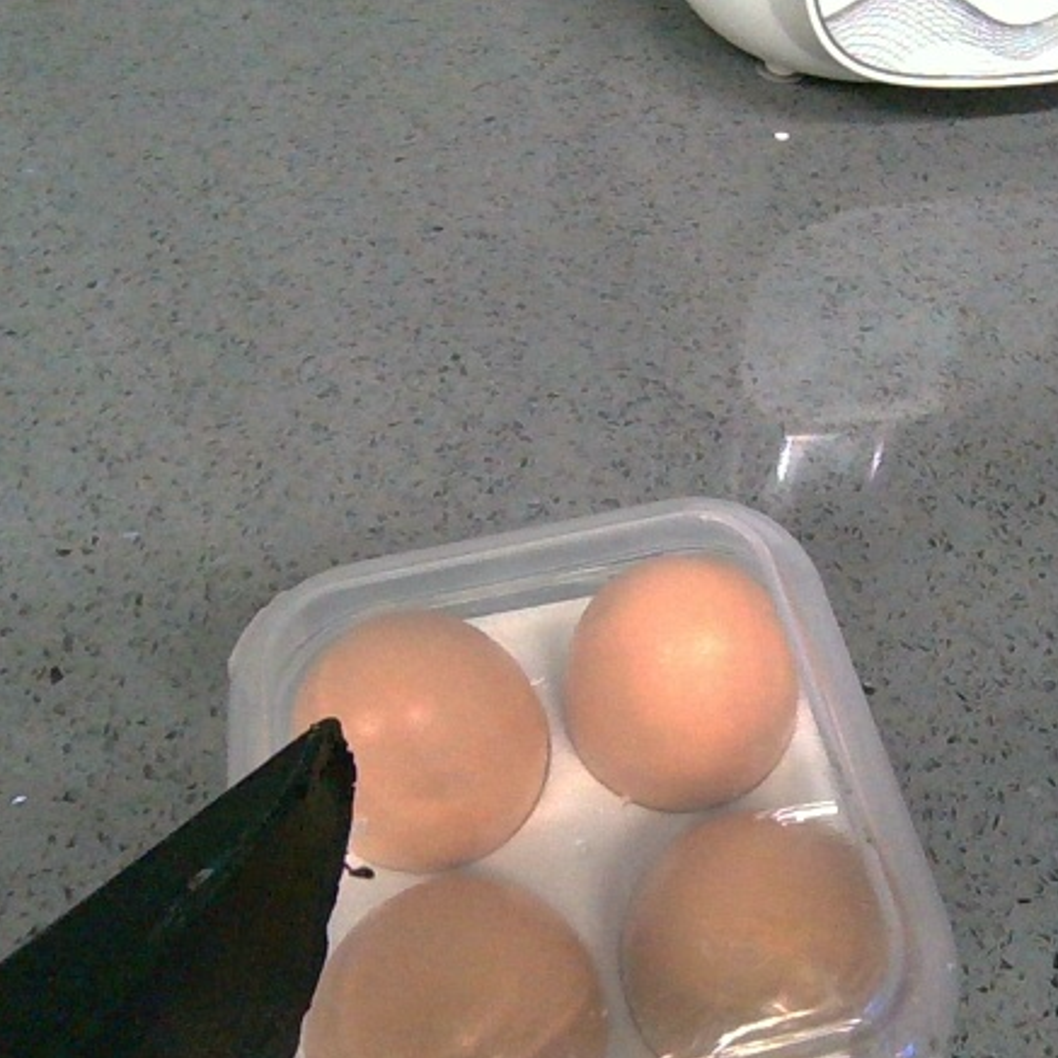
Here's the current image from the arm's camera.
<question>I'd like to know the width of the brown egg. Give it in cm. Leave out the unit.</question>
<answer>3.9</answer>
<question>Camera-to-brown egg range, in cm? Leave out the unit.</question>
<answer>15.0</answer>
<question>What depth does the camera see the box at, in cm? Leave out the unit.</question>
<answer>15.4</answer>
